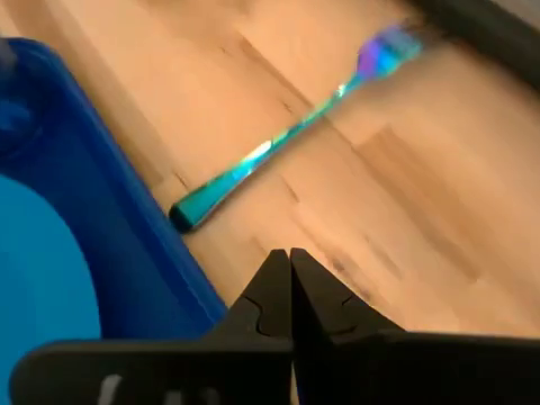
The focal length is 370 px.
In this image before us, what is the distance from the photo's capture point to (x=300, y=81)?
222mm

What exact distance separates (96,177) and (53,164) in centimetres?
3.4

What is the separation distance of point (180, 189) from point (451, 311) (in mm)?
148

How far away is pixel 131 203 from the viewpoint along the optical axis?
19.3 cm

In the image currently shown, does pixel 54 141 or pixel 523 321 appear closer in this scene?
pixel 523 321

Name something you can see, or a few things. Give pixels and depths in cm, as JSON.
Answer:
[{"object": "fork", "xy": [276, 142], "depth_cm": 20.6}]

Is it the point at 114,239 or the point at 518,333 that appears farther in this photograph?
the point at 114,239

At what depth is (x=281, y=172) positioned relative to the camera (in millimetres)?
203

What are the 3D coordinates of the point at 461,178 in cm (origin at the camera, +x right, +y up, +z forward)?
(9.5, 1.2, 18.9)

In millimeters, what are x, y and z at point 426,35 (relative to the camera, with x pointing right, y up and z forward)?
(91, 97, 220)

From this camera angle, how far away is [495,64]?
8.19 inches

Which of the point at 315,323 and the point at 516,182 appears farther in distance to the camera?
the point at 516,182

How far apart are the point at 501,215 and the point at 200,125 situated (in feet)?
0.541

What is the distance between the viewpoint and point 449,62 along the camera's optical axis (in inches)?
8.37

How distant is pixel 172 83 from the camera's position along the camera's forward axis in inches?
9.27

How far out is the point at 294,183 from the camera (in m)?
0.199

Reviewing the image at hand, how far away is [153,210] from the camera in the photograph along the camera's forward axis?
185 mm

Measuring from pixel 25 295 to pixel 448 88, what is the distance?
0.258 m
